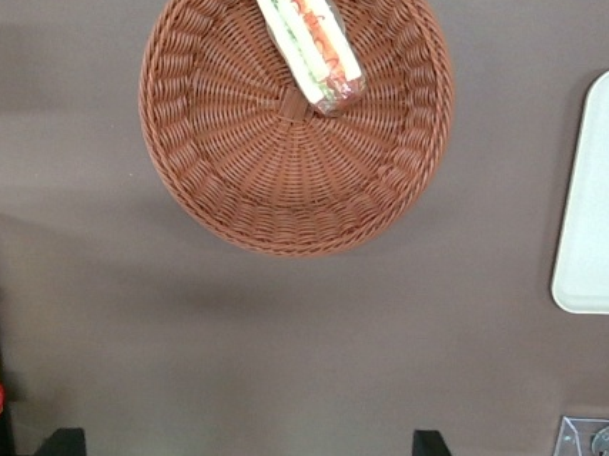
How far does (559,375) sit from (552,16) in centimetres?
40.4

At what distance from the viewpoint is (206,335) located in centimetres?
65.1

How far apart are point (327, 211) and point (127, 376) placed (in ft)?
1.060

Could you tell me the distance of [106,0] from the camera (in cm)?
55.7

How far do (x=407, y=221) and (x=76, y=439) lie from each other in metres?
0.507

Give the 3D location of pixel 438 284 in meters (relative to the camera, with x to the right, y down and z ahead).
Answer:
(0.152, 0.065, 0.631)

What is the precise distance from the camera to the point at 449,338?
0.648 m

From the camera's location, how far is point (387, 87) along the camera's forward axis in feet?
1.841

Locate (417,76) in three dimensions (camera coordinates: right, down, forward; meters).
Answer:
(0.107, -0.144, 0.539)

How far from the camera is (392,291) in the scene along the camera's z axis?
2.080 ft

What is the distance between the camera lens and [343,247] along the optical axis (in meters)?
0.561

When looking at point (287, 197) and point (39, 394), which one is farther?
point (39, 394)

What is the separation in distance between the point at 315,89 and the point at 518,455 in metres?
0.539

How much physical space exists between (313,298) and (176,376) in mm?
197

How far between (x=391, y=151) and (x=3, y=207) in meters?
0.431

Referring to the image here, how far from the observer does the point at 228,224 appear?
568 mm

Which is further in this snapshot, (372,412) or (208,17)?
(372,412)

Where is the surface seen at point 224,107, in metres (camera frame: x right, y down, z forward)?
(-0.082, -0.122, 0.572)

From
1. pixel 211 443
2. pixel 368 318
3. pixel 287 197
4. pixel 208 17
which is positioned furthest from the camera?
pixel 211 443

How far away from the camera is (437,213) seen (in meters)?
0.609

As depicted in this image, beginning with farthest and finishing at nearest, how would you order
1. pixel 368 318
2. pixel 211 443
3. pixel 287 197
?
1. pixel 211 443
2. pixel 368 318
3. pixel 287 197

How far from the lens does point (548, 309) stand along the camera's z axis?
2.092 ft
